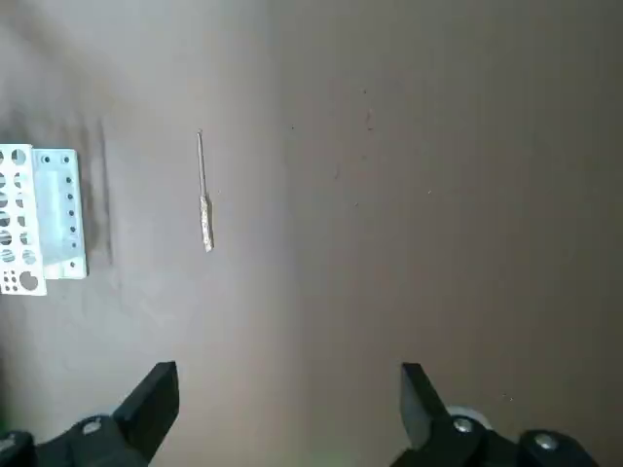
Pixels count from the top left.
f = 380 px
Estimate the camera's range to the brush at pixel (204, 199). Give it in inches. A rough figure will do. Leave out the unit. 24
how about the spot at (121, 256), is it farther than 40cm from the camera Yep.
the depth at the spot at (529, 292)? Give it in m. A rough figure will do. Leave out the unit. 0.59
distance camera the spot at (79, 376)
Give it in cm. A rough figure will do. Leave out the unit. 68
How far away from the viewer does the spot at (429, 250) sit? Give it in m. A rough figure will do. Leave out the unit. 0.59
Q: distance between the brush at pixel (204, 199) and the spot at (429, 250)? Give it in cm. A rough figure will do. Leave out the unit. 37
